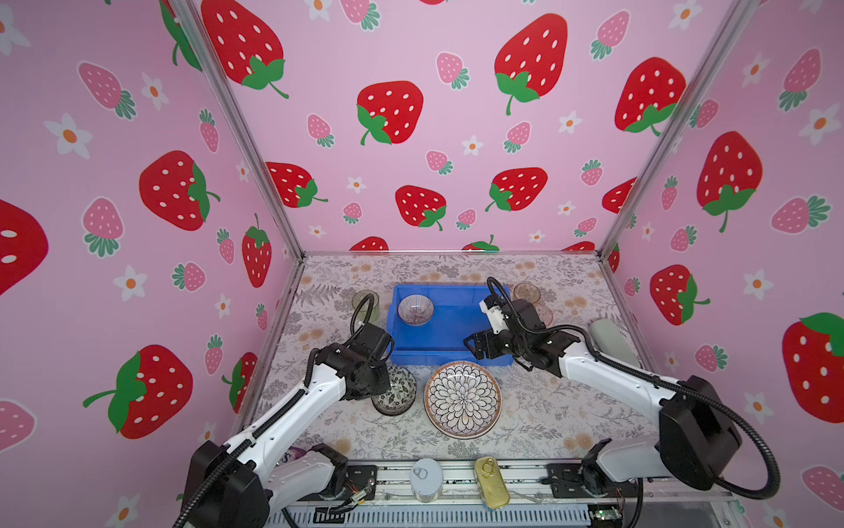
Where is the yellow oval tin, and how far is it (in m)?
(495, 493), 0.701 m
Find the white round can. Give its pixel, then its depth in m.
(426, 476), 0.714 m
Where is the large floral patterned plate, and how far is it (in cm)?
(463, 399), 86.7 cm
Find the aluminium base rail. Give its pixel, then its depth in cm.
(364, 496), 72.8 cm
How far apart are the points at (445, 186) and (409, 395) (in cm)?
65.9
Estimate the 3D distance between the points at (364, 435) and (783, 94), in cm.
116.4
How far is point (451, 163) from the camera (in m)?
1.007
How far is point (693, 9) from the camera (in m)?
0.719
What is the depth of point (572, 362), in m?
0.574
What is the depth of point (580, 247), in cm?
127.4
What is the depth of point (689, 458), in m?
0.430
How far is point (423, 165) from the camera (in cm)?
100.2
